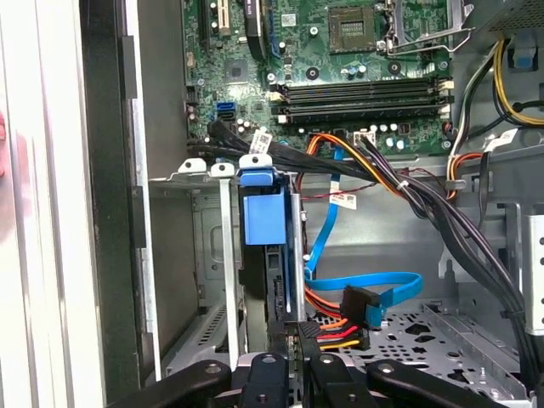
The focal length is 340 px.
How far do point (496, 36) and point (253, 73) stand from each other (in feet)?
0.694

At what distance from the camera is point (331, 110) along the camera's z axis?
303mm

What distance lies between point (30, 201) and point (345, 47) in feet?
1.178

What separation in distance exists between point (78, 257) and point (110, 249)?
0.744ft

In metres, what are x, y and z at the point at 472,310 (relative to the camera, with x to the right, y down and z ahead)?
(0.177, 0.090, 0.292)

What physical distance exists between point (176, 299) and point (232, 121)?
6.54 inches

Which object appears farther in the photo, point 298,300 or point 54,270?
point 54,270

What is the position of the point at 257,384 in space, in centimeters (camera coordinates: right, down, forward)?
(-0.3, 5.0, 9.5)

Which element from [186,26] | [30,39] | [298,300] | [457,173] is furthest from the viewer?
[30,39]

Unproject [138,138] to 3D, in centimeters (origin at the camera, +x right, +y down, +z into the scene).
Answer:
(-6.7, -3.6, 17.2)

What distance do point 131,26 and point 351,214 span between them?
0.244 metres

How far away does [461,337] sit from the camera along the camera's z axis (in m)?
0.243

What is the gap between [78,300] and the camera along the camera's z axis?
0.357 meters

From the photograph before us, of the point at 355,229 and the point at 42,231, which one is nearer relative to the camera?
the point at 355,229

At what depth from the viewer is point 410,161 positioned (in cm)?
31.6

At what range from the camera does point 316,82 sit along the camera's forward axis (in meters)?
0.314

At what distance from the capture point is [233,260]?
0.185 metres

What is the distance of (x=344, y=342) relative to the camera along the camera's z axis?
175 millimetres

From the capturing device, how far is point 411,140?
0.310 m

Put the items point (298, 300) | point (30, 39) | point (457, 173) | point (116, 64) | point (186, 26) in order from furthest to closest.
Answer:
point (30, 39)
point (186, 26)
point (457, 173)
point (298, 300)
point (116, 64)

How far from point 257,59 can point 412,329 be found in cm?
26.7

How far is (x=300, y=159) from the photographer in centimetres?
25.1

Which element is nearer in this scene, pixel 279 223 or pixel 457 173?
pixel 279 223
